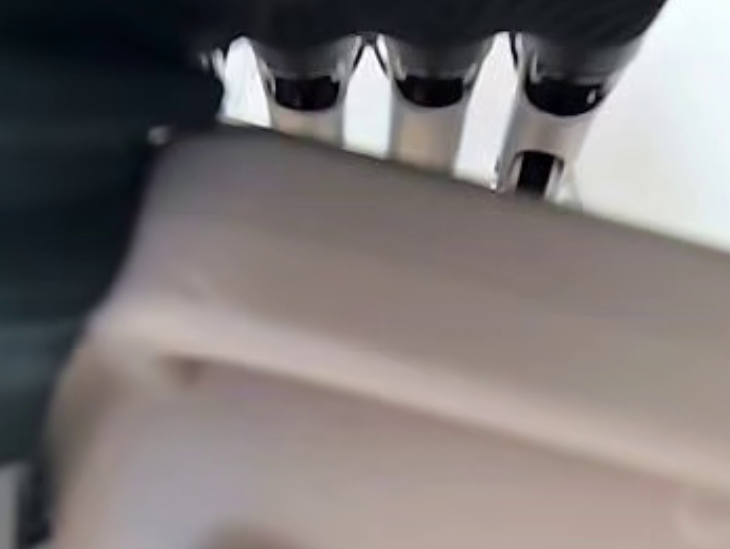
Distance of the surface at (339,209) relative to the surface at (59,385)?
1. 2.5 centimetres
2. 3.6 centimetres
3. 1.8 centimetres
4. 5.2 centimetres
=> 2
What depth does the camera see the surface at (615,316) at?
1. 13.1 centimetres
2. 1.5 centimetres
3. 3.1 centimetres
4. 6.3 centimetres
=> 4
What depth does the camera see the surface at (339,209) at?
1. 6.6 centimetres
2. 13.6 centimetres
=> 1
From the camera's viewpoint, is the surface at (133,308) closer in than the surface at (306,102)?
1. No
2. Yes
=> 2
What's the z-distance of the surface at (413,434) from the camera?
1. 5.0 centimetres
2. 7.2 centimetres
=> 2
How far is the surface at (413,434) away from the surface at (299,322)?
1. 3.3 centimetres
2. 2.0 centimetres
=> 2
